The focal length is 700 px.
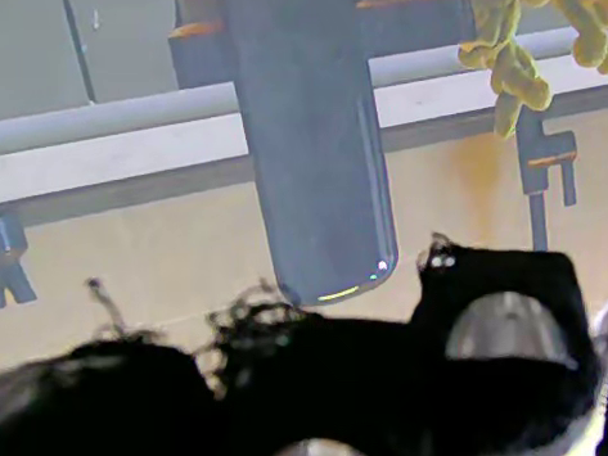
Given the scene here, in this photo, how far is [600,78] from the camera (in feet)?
1.478

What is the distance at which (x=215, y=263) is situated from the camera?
425 mm

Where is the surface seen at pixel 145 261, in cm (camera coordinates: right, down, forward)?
(-8.8, 1.9, 41.7)

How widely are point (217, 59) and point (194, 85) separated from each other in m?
0.019

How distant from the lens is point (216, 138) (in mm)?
412

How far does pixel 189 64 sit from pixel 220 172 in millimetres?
62

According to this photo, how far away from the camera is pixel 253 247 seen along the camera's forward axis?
1.404 feet

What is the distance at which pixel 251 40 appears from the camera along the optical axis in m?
0.405

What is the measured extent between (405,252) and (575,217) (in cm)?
12.7

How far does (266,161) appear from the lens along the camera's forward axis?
42.0 cm

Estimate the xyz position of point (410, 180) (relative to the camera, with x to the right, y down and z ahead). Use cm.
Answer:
(7.0, -3.0, 44.5)

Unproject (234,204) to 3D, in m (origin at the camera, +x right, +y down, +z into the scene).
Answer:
(-0.039, -0.013, 0.421)

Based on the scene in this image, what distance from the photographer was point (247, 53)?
0.407m

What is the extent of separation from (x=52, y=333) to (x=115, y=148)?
4.31 inches

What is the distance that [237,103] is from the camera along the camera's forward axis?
411 millimetres

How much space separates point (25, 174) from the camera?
39.5cm
